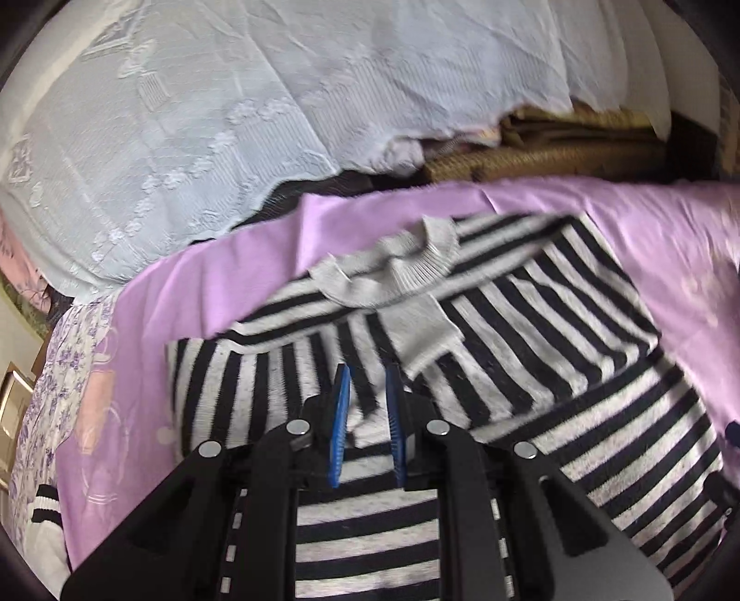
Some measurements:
Seen from the camera, of the small black-and-grey striped sweater seen at <532, 370> and the purple blanket seen at <231, 287> the further one is the purple blanket.
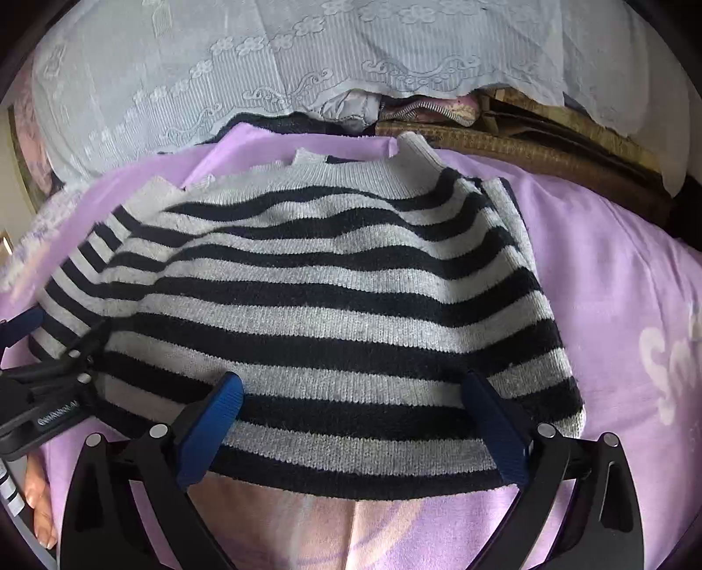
Seen from the camera, of the surface at <209, 355> and the surface at <426, 487> the further one is the surface at <209, 355>.
